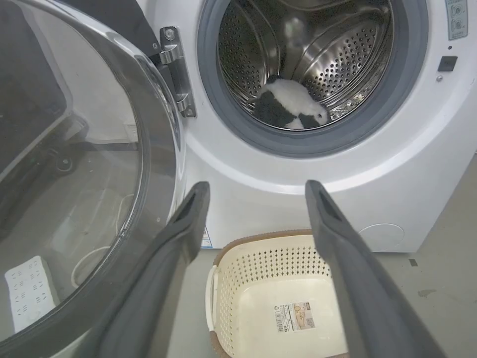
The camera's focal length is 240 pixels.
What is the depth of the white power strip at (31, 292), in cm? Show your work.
Actual span ≈ 11.3 cm
Opposite edges: (10, 299), (52, 286)
Span in the image = √((52 - 10)² + (299 - 286)²) = 44 px
Distance from the camera = focal length · actual span / span in the image = 240 · 11.3 / 44 = 61.6 cm
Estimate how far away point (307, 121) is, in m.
0.619
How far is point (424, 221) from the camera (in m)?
0.533
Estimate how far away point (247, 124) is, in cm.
45.0
